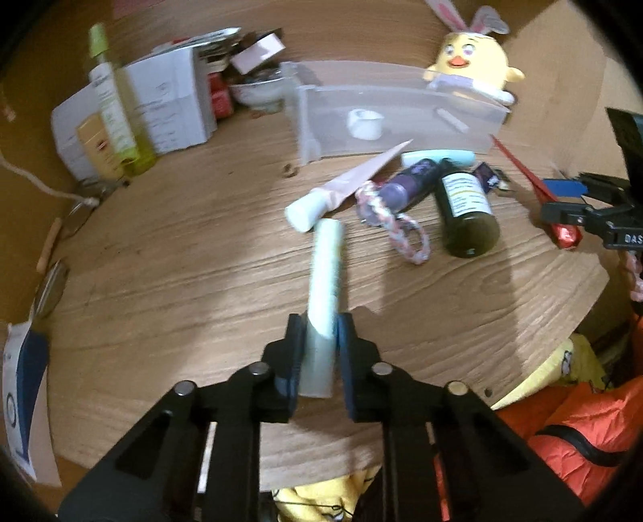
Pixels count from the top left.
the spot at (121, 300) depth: 14 cm
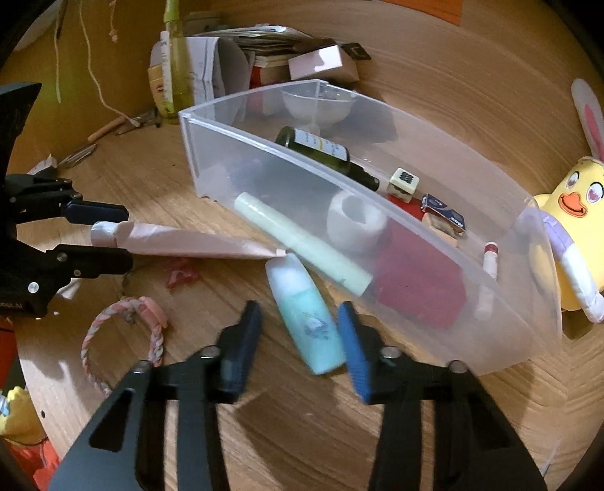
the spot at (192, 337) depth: 12 cm
